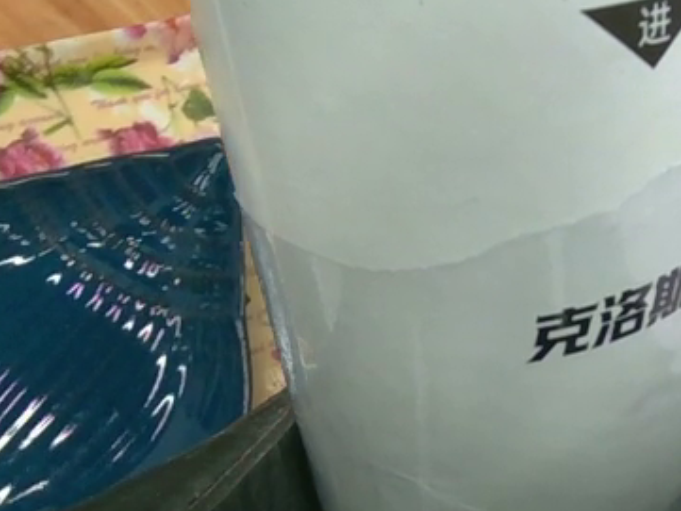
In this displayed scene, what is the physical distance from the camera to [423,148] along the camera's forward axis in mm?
72

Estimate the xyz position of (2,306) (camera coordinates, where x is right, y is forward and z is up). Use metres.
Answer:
(-0.124, 0.338, -0.020)

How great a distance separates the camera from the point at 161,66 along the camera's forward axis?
42.1cm

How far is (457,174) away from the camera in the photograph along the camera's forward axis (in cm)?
7.2

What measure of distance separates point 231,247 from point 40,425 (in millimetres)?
97

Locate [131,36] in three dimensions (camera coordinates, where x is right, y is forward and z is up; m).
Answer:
(-0.094, 0.412, 0.102)

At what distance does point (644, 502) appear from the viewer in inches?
3.73

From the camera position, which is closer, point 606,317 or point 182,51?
point 606,317

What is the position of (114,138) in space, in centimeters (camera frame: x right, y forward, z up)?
(-9.9, 39.9, 5.2)

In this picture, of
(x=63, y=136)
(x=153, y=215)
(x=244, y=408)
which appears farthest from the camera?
(x=63, y=136)

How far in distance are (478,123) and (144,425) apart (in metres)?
0.280

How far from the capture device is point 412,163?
0.073 m

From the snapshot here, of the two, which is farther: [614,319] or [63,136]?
[63,136]

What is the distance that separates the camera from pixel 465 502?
0.092m

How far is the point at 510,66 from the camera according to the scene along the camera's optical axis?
0.067 meters

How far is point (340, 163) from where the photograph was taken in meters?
0.076

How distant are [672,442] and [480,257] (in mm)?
39

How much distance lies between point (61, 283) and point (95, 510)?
266mm

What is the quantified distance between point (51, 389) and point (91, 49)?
0.533ft

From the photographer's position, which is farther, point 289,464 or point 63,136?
point 63,136

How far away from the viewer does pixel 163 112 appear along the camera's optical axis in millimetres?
410

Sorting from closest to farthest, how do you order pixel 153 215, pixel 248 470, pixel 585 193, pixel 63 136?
pixel 585 193, pixel 248 470, pixel 153 215, pixel 63 136

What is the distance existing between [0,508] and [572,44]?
0.972ft
